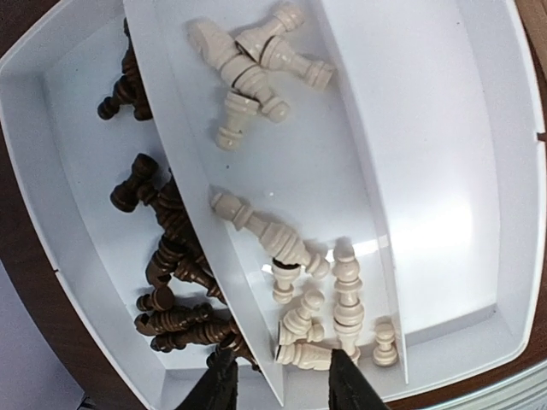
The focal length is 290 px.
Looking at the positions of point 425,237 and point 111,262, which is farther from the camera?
point 111,262

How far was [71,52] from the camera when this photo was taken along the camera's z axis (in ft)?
0.425

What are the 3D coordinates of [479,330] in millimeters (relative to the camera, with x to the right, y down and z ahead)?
(136, 80, 154)

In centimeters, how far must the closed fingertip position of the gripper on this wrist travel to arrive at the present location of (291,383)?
9.7

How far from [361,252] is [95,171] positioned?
16.6 centimetres

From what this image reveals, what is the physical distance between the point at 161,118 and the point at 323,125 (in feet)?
0.247

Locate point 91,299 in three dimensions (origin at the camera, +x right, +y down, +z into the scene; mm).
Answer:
(-124, 56, 154)

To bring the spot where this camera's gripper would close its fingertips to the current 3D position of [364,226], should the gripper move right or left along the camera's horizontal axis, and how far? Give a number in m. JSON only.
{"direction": "right", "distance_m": 0.043}

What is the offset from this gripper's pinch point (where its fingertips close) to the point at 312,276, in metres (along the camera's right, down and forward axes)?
(0.016, -0.018, 0.065)

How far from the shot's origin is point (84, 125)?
144 millimetres

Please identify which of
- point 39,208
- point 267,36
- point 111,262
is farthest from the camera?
point 111,262

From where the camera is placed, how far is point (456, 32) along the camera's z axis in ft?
0.363

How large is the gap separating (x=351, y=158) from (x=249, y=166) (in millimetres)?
51

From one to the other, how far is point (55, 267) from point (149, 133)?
10.0 centimetres

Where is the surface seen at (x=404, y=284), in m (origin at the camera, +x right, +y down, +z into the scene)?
(0.073, 0.042, 0.157)

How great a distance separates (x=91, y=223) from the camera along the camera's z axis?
0.163m

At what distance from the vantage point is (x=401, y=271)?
0.154 metres

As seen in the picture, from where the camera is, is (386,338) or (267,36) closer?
(267,36)

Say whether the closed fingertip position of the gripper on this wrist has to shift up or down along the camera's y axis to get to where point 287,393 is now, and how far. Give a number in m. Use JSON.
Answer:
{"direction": "down", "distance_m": 0.065}

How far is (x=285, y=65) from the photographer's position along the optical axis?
0.117 meters

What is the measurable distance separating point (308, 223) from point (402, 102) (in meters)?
0.079

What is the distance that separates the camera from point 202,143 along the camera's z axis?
0.142 m

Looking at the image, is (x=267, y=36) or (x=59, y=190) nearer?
(x=267, y=36)

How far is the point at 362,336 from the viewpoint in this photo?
0.170m

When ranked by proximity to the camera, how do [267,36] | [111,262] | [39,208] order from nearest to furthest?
[267,36], [39,208], [111,262]

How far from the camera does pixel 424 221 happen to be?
0.473 ft

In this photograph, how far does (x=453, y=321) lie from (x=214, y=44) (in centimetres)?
21.6
